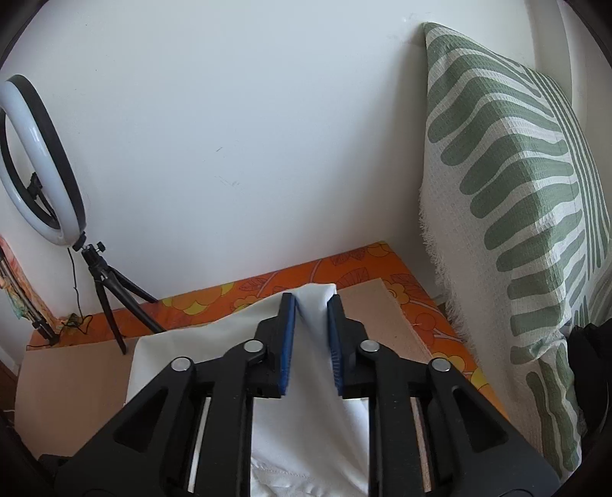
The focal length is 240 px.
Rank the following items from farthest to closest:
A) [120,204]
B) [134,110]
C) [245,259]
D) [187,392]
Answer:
[245,259], [120,204], [134,110], [187,392]

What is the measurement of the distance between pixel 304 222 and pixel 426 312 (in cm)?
25.1

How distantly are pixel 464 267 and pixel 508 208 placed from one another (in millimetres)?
118

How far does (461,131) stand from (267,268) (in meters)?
0.407

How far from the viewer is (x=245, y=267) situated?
42.4 centimetres

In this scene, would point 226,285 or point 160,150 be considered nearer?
point 160,150

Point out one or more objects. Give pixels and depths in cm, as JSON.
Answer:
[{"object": "orange floral cover", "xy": [356, 264], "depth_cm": 43.0}]

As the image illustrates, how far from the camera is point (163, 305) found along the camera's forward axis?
39.4cm

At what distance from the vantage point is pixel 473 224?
0.285 metres

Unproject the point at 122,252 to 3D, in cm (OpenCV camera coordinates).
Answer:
(-33.6, 1.8, 32.9)

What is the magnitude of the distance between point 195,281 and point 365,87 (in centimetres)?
44.8

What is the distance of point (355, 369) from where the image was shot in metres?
0.069

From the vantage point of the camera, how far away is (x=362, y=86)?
0.289 meters

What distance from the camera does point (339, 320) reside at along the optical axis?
0.307 ft

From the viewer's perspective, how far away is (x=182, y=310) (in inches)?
15.14

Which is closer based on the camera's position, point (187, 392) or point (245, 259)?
point (187, 392)

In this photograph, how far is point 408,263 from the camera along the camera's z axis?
49.6 cm

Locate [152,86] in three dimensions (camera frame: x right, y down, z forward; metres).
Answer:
(-0.209, -0.209, 0.213)
